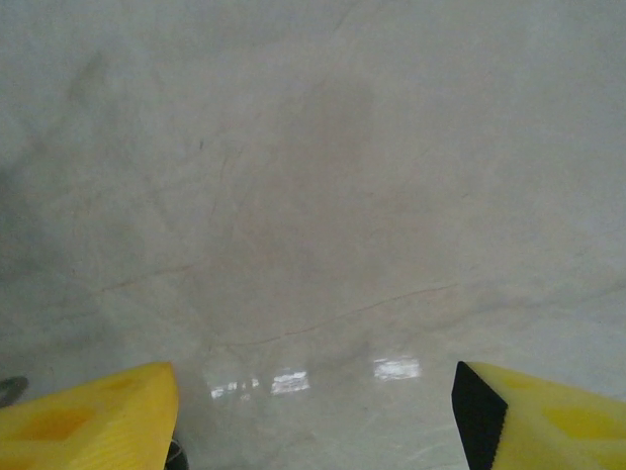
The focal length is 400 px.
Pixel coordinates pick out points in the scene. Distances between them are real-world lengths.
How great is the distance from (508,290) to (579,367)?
0.139ft

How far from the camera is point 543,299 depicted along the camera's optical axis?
5.33 inches

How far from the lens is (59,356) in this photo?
14.6 centimetres

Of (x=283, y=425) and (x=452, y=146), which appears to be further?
(x=283, y=425)

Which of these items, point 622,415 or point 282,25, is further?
point 282,25

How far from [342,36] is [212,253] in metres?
0.078

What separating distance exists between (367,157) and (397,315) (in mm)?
56

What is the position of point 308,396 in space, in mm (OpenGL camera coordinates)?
(-2, -61, -148)

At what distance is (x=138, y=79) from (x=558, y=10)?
0.401 feet

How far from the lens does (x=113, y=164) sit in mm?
125

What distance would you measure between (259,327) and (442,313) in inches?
2.52

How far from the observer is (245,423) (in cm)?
15.2

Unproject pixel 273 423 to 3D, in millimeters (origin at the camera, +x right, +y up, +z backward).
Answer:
(-15, -72, -152)

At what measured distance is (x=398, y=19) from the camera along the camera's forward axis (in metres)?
0.112

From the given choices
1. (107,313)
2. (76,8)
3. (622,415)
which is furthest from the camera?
(107,313)

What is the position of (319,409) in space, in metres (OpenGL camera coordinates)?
(0.002, -0.066, -0.150)

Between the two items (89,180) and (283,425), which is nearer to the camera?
(89,180)

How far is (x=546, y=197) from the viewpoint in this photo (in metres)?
0.125

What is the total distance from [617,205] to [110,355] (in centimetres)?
18.1

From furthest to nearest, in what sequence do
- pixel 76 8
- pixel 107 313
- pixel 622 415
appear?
1. pixel 107 313
2. pixel 76 8
3. pixel 622 415

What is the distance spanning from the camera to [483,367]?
0.085 m

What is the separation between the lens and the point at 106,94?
11.9 centimetres

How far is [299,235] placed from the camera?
13.0cm
